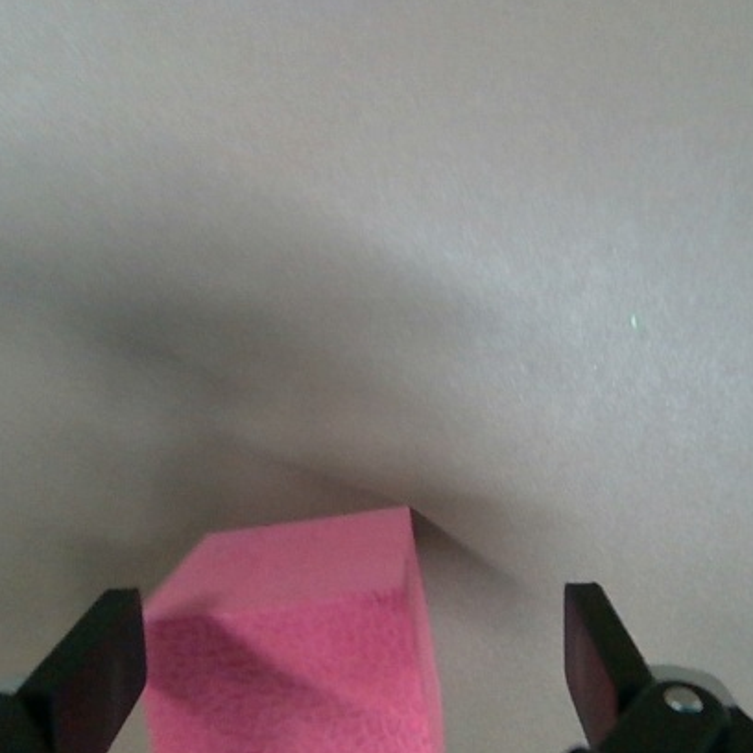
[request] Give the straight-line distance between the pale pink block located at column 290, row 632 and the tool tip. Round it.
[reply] Roughly 2 centimetres.
